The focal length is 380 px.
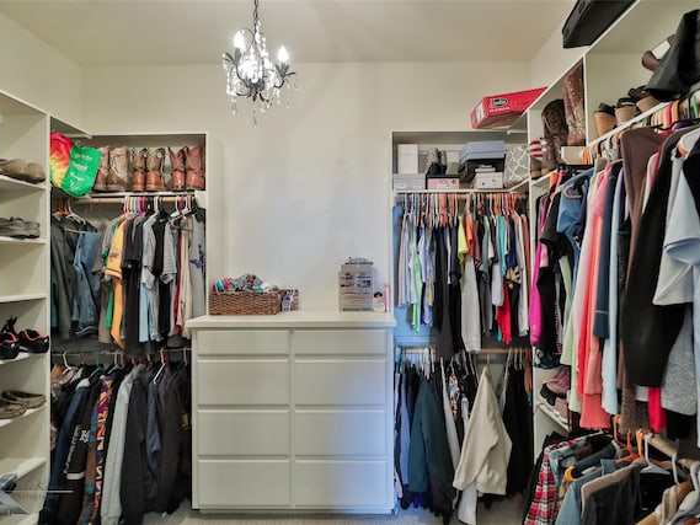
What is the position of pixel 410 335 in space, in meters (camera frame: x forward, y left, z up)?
(2.57, -0.41, -0.49)

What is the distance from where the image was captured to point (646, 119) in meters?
1.24

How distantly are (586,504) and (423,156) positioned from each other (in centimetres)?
208

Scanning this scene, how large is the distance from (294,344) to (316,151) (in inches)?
52.7

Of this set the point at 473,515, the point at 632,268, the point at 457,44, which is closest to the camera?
the point at 632,268

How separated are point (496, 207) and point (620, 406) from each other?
1.47 m

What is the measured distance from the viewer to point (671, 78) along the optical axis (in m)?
1.09

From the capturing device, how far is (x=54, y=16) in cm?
223

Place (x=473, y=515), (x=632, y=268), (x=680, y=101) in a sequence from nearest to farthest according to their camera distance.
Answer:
(x=632, y=268) → (x=680, y=101) → (x=473, y=515)

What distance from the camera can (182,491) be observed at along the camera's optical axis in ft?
7.48

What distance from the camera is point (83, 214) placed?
268 centimetres

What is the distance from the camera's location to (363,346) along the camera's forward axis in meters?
2.09

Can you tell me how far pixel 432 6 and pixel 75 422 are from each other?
306 cm

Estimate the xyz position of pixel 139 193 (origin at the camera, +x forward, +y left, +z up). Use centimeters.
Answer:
(250, 133, 44)

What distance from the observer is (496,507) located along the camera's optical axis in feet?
7.34

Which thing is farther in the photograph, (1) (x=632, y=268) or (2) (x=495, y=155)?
(2) (x=495, y=155)

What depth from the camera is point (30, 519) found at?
2.06 m

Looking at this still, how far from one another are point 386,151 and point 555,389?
171cm

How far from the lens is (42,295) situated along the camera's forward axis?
217 cm

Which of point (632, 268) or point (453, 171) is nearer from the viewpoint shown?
point (632, 268)

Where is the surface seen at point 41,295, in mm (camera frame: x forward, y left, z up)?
(2162, 1681, -181)

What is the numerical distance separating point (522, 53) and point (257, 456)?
2980 millimetres

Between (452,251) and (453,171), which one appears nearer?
(452,251)
